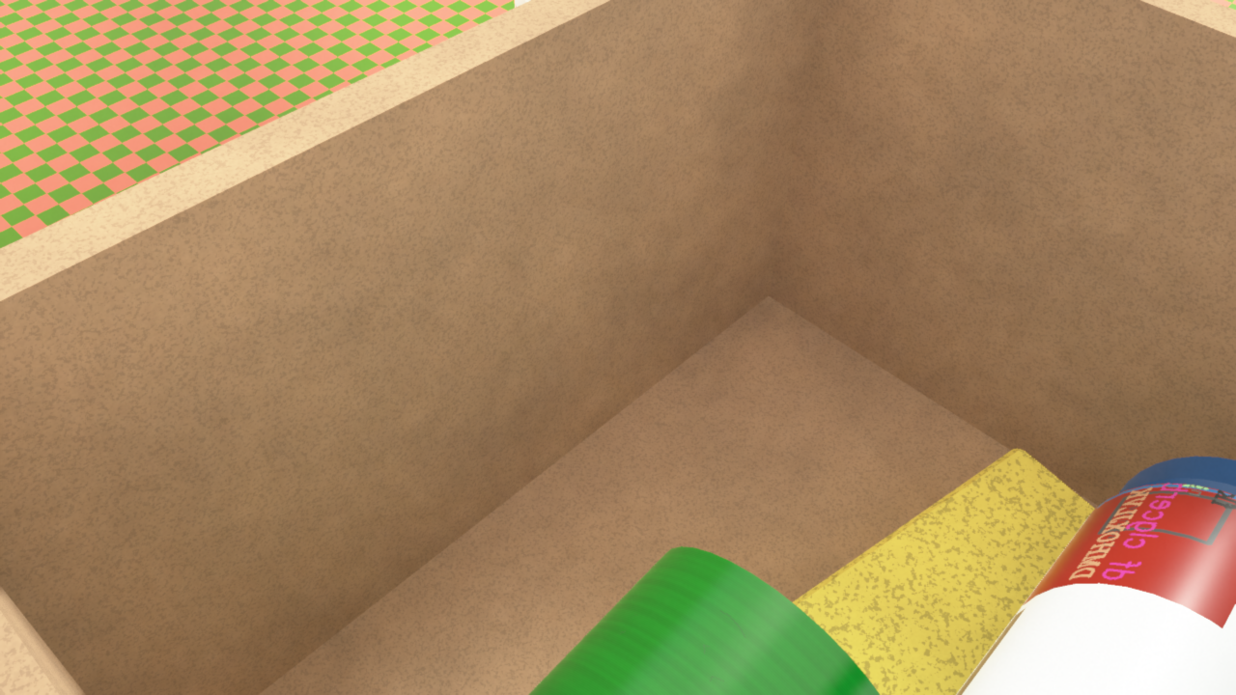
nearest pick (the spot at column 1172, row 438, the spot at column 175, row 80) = the spot at column 1172, row 438
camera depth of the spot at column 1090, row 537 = 9.7 in
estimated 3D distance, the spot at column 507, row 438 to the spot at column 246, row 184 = 5.8 in
